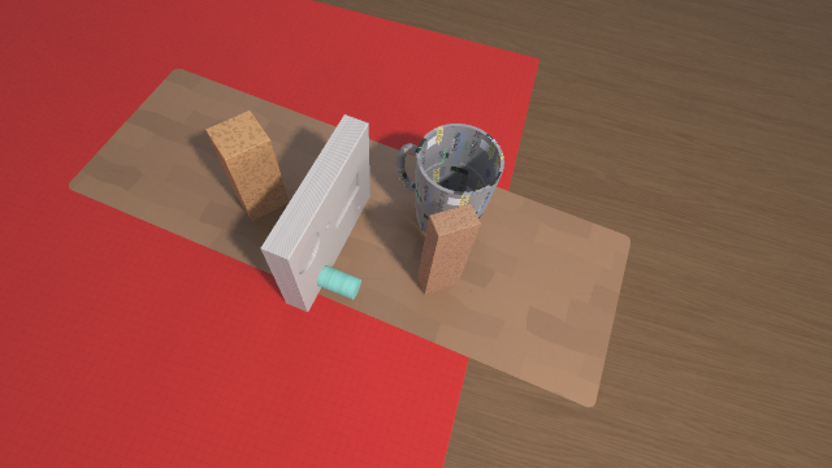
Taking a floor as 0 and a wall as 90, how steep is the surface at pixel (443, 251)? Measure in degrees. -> 90
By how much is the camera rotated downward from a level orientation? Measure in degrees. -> 62
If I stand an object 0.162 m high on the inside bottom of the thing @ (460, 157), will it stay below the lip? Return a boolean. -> False
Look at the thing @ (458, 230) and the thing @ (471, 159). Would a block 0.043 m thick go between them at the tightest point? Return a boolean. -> False
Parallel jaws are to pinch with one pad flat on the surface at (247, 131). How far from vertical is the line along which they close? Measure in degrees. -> 0
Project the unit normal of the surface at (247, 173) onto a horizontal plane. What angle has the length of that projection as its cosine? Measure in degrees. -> 0
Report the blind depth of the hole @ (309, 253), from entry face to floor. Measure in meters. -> 0.004
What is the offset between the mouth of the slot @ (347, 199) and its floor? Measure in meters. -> 0.004
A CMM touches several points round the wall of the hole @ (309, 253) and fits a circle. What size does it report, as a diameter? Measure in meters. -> 0.043
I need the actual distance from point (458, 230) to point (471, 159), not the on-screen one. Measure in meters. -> 0.154
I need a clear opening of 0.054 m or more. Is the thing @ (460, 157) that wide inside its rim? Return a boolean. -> True
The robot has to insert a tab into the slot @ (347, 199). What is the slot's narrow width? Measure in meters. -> 0.032
